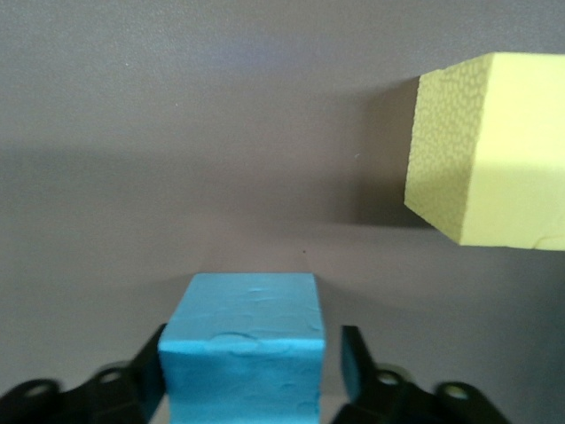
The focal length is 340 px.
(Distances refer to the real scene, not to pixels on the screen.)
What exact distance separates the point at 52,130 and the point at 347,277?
159 millimetres

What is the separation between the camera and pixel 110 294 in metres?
0.181

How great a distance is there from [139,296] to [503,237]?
0.551 feet

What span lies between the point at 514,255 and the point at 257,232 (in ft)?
0.432

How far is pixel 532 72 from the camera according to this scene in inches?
3.76

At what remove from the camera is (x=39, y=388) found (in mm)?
102

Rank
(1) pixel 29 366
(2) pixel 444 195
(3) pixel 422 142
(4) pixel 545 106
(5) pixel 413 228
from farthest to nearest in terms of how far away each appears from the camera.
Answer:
(1) pixel 29 366, (5) pixel 413 228, (3) pixel 422 142, (2) pixel 444 195, (4) pixel 545 106

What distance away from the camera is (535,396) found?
0.641ft

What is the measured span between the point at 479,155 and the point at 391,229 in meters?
0.071

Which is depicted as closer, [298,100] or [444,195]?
[444,195]

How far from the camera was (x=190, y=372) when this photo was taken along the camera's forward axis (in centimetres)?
12.6

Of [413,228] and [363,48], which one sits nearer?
[363,48]

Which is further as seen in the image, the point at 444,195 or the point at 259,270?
the point at 259,270

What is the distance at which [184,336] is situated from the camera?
12.8 cm

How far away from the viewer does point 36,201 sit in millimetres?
168

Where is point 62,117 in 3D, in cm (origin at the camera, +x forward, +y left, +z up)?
(15.8, 10.1, 4.4)

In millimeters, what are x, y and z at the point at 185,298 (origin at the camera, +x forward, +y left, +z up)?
(157, 44, -39)

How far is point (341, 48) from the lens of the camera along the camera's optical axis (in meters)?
0.148

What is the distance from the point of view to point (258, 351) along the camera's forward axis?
124 mm

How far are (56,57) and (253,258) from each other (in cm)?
12.7

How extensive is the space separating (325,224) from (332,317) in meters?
0.052

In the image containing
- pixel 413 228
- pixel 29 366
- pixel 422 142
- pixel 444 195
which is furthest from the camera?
pixel 29 366

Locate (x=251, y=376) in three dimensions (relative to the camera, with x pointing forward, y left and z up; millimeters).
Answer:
(127, 11, -61)
